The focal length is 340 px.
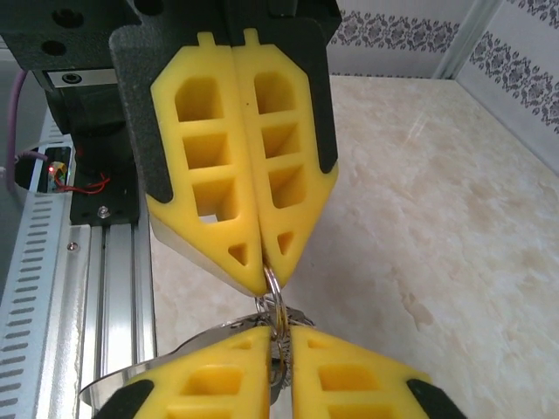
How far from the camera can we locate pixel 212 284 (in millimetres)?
359

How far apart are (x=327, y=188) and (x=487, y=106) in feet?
2.84

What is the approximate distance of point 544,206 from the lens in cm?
55.5

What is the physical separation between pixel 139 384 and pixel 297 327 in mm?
39

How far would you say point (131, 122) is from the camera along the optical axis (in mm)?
75

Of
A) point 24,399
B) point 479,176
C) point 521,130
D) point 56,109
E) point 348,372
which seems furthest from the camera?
point 521,130

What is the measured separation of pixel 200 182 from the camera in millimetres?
81

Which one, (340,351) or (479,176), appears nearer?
(340,351)

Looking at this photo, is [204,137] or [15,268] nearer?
[204,137]

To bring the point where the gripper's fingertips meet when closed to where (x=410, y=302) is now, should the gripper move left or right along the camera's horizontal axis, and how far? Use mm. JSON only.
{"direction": "right", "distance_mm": 149}

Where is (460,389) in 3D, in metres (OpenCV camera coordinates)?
(0.178, 0.174, 0.334)

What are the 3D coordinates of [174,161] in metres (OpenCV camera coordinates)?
(-0.024, -0.012, 0.079)

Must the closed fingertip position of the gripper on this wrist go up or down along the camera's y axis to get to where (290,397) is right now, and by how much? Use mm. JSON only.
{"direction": "down", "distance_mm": 128}

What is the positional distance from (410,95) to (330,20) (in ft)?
2.23

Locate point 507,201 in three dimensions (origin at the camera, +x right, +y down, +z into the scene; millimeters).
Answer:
(367, -19, 547)

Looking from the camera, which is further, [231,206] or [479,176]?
[479,176]

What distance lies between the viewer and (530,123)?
699 mm

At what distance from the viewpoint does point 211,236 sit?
84mm

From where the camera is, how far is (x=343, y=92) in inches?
26.63

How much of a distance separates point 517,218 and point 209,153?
58.0 cm

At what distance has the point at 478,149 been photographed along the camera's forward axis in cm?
63.2

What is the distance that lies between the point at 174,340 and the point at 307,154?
281mm

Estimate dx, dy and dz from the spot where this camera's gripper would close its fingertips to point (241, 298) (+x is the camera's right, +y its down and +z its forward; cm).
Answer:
(-4.0, 5.3, 26.1)

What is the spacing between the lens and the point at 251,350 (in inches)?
2.98

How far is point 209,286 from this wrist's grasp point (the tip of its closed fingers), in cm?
27.7

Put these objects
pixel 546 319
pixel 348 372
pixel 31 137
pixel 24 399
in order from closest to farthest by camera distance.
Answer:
pixel 348 372 → pixel 24 399 → pixel 546 319 → pixel 31 137

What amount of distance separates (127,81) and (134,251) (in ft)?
1.07
